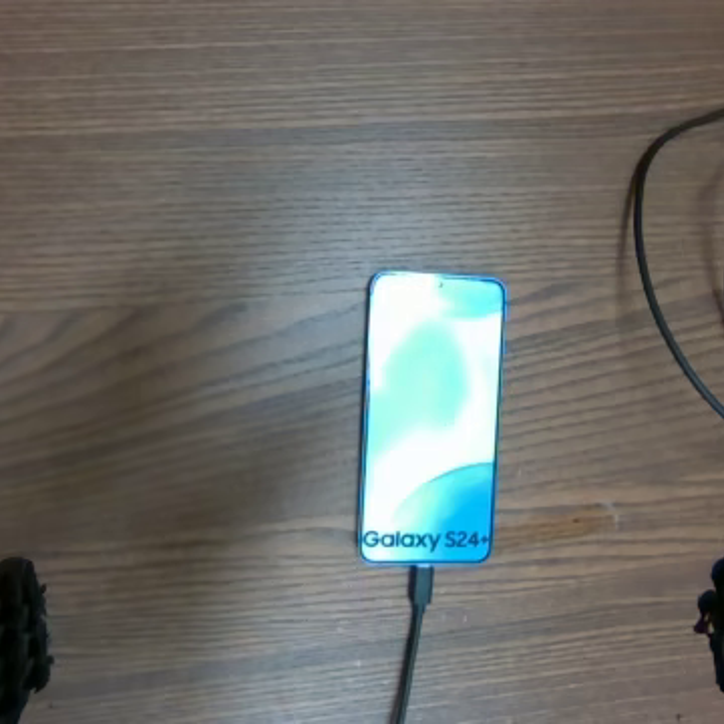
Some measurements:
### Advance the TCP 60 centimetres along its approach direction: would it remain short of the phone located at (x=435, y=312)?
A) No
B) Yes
A)

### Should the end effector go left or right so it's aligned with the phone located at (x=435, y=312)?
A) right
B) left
A)

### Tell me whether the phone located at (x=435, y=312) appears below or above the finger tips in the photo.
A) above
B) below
A)

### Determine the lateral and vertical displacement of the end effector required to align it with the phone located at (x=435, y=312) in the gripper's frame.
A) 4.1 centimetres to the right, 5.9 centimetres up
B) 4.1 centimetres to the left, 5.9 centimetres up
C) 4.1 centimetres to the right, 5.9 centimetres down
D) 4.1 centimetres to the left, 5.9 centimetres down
C)

